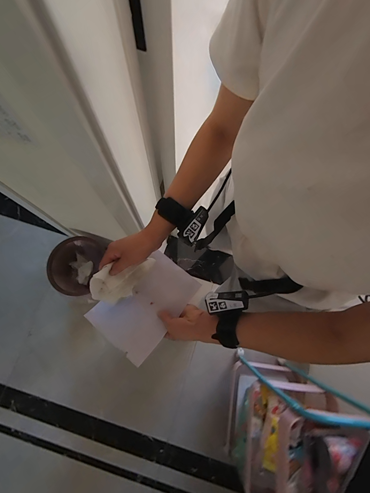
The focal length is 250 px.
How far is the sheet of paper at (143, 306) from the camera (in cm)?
52.0
